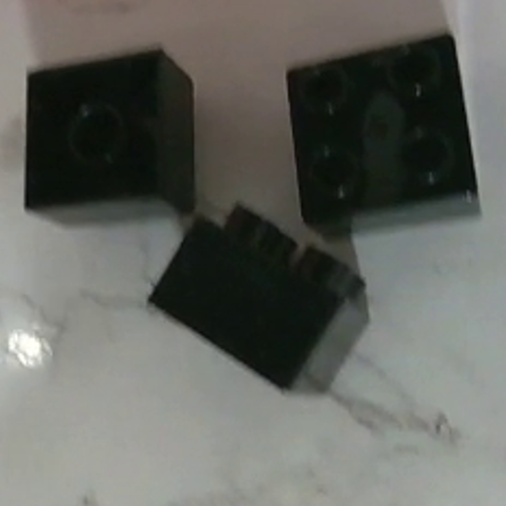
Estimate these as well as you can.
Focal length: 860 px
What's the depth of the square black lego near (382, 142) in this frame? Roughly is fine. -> 16 centimetres
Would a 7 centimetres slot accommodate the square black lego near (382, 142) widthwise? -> yes
